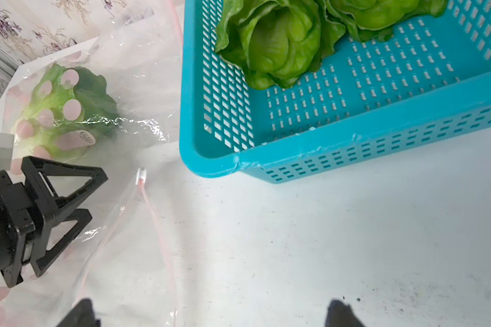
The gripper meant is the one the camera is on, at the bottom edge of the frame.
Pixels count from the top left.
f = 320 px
In a straight line, how far is the bagged cabbage at (93,97) from the fingertips? Around 378 mm, I'd say.
